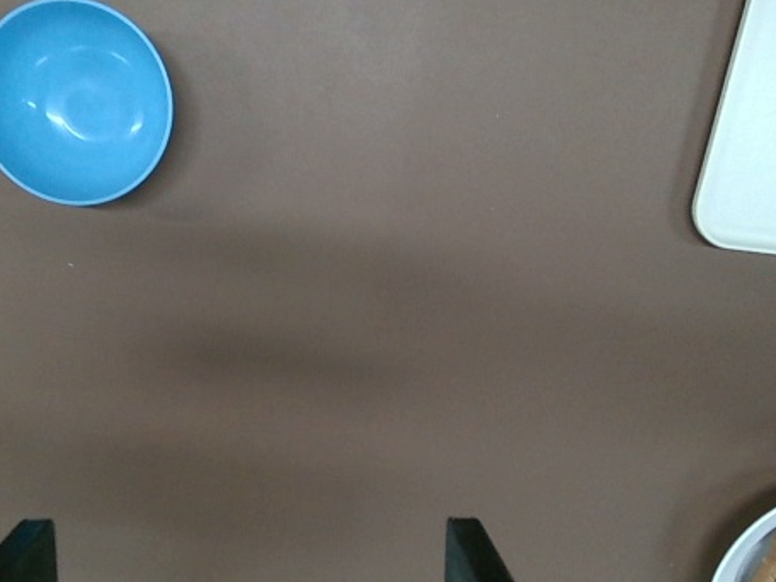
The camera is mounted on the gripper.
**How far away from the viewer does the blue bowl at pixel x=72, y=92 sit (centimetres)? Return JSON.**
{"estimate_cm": 47.2}

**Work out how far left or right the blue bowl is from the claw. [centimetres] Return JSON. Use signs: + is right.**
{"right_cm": -15.0}

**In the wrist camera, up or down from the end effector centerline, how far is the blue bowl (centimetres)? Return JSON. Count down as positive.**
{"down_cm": -17.1}

